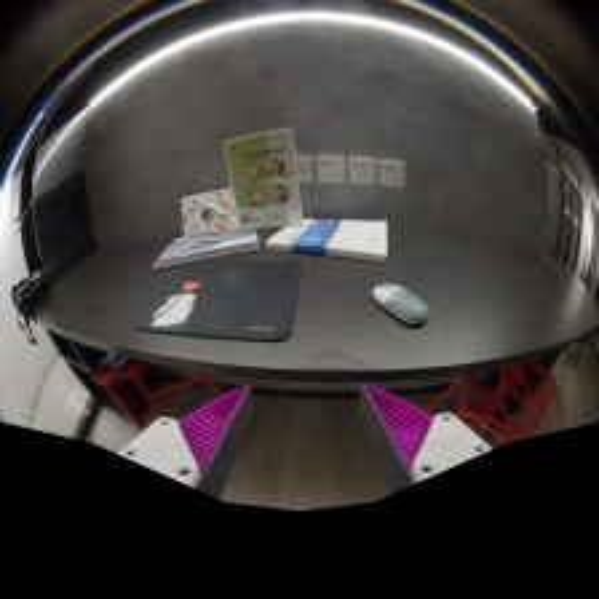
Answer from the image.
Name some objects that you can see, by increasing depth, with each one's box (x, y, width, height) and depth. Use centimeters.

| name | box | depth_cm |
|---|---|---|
| computer mouse | [372, 283, 59, 43] | 34.5 |
| black mouse pad | [136, 262, 166, 78] | 39.7 |
| red metal chair | [96, 361, 129, 70] | 54.2 |
| white and blue book | [265, 219, 123, 43] | 57.2 |
| green menu sign | [225, 128, 77, 102] | 61.1 |
| gray book | [152, 230, 107, 40] | 63.3 |
| white wall socket | [380, 160, 26, 27] | 64.2 |
| white wall socket | [348, 158, 29, 27] | 65.3 |
| white wall socket | [297, 155, 16, 27] | 65.7 |
| white wall socket | [316, 155, 29, 27] | 65.9 |
| white patterned card | [182, 187, 56, 51] | 73.1 |

